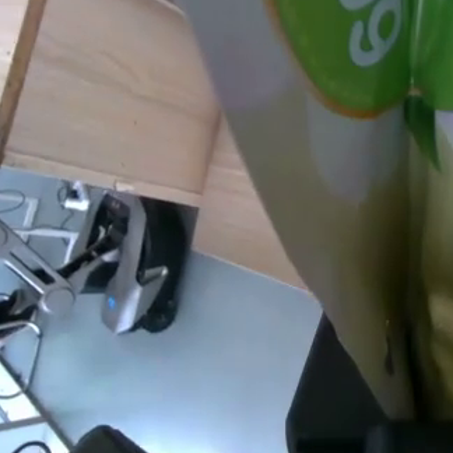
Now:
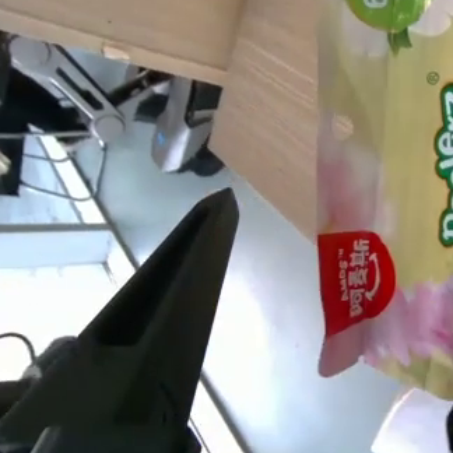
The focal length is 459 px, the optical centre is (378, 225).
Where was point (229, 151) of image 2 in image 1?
[212, 244]
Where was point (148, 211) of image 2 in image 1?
[93, 388]
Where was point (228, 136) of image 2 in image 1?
[210, 233]
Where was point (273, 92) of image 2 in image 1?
[243, 192]
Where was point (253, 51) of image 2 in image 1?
[225, 171]
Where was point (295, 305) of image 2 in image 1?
[261, 438]
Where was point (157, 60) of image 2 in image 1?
[152, 190]
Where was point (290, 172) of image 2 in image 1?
[263, 239]
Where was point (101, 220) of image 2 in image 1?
[33, 413]
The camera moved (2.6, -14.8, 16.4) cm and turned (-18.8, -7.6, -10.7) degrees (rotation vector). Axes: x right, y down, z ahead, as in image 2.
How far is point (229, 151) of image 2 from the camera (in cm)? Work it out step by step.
Same point in image 1: (212, 244)
Lens distortion: small
Corrected for the turn = (212, 244) rotated by (18.8, 7.6, 10.7) degrees = (285, 66)
Disparity in y = 66 - 151 = -85 px
Pixels from centre = 66 - 225 = -159 px
Depth = (focal length * move down - pixels from centre * move ahead) / disparity = (459 * (-14.8) - (-159) * 16.4) / (-85) = (-6793.2 - (-2607.6)) / (-85) = -4185.6 / (-85) = 49.2 cm
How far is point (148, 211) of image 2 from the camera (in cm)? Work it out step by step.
Same point in image 1: (93, 388)
Lens distortion: small
Corrected for the turn = (93, 388) rotated by (18.8, 7.6, 10.7) degrees = (172, 183)
Disparity in y = 183 - 211 = -28 px
Pixels from centre = 183 - 225 = -42 px
Depth = (focal length * move down - pixels from centre * move ahead) / disparity = (459 * (-14.8) - (-42) * 16.4) / (-28) = (-6793.2 - (-688.8)) / (-28) = -6104.4 / (-28) = 218.0 cm
